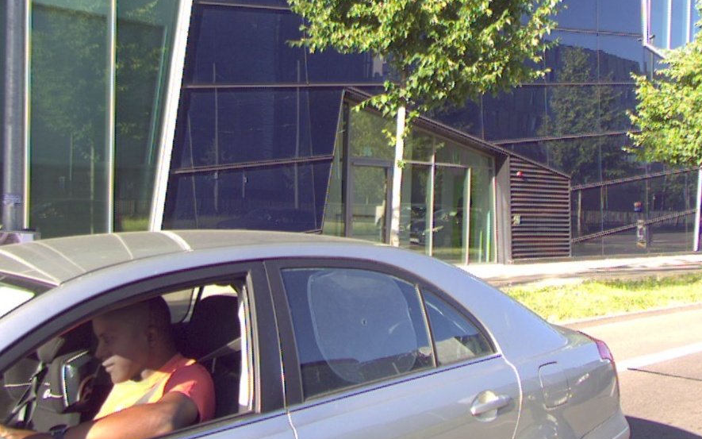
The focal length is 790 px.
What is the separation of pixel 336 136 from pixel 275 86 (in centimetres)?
409

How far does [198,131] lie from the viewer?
13.2m

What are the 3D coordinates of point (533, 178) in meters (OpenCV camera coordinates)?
(5.14, -1.12, 22.81)

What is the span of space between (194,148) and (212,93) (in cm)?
99

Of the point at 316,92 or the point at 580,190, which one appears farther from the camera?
the point at 580,190

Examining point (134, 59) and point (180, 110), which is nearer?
point (180, 110)

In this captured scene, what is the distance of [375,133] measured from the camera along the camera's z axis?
24567mm

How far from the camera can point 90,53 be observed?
15.8 m

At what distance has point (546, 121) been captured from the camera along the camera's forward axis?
20.4 meters

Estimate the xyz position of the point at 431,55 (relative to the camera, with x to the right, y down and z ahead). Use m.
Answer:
(0.92, -1.83, 9.23)

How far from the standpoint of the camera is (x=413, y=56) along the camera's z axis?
9.88 metres

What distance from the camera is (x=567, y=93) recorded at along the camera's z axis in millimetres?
21030

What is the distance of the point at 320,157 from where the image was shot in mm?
15164

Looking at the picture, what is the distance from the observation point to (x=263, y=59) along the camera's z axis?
46.1 feet

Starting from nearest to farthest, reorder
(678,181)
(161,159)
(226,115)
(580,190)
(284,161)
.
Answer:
(161,159) → (226,115) → (284,161) → (580,190) → (678,181)

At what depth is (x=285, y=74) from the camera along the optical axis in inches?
570

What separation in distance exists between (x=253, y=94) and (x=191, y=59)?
138 cm

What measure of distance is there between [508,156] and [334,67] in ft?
19.7

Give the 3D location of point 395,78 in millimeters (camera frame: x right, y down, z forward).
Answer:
(532, -1686, 9813)

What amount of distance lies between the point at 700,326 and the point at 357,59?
315 inches

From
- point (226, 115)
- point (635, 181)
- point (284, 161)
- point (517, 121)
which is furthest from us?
point (635, 181)

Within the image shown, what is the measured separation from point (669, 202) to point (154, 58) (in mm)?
16867

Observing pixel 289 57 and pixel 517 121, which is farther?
pixel 517 121
